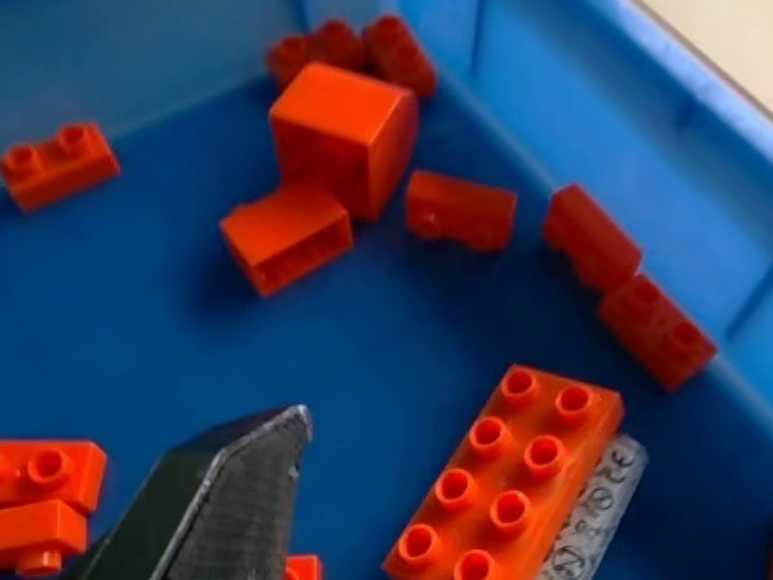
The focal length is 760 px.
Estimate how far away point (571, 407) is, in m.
0.175
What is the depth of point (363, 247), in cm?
21.1
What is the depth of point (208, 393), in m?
0.188
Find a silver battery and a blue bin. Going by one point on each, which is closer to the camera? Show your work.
Silver battery: at (584, 537), depth ≈ 16.5 cm
Blue bin: at (98, 317), depth ≈ 19.7 cm
Comparison: 16.5 < 19.7
Closer to the camera: silver battery
